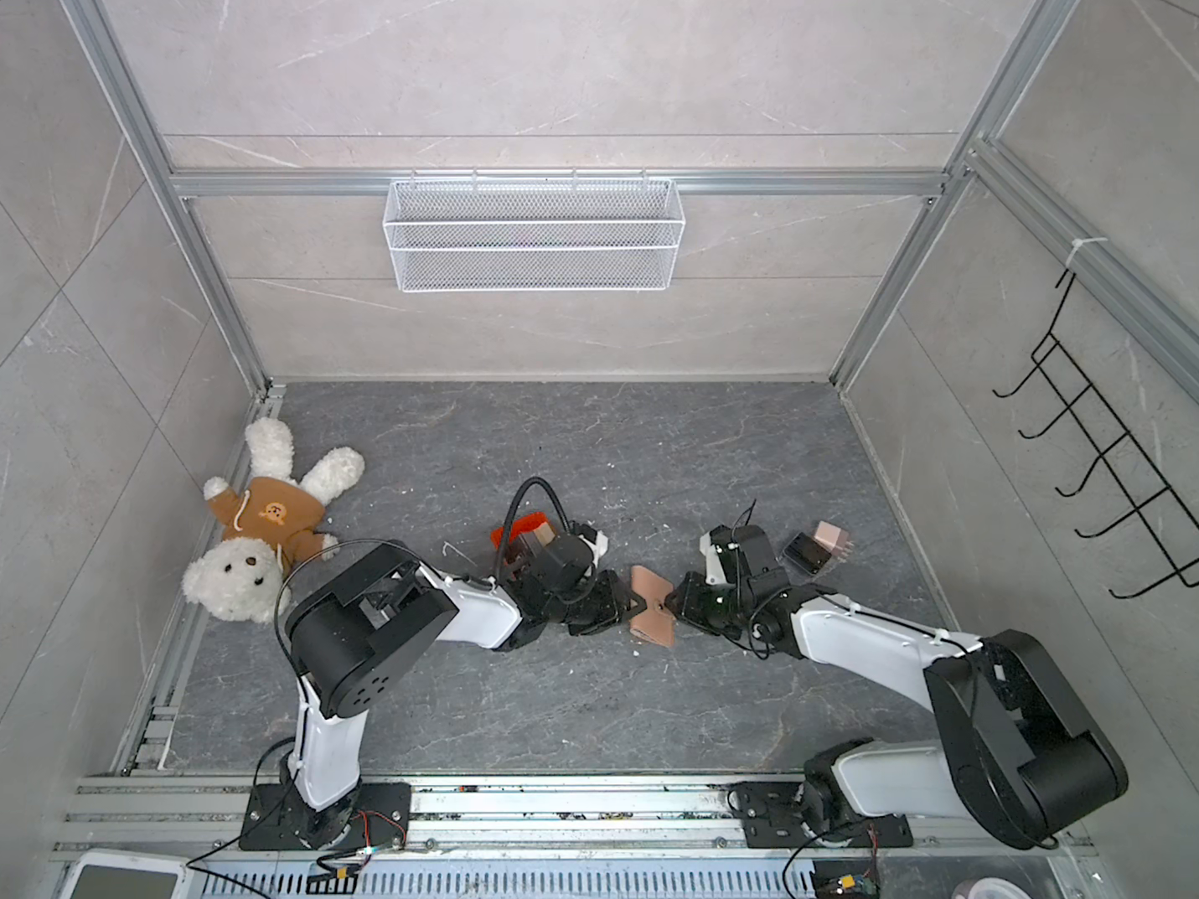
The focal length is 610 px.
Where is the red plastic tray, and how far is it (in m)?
(524, 525), 0.979 m
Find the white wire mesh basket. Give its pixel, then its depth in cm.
(639, 254), 100.5 cm
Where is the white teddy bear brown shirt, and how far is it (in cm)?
(281, 529), 93.1 cm
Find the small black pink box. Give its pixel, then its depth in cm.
(809, 553), 96.0 cm
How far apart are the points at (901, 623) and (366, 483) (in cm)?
81.1
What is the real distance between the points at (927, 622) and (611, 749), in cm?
52.2
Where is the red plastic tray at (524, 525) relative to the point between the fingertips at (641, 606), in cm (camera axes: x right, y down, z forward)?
-16.9, -10.3, 9.0
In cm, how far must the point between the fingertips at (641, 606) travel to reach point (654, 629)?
4.1
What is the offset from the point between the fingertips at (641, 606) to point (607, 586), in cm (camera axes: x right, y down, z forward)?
-6.0, -4.7, -7.3
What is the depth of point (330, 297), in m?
1.11
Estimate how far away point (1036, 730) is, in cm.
45.8
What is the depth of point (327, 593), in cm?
52.6
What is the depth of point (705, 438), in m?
1.14
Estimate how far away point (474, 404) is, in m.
1.20
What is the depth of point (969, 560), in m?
0.93
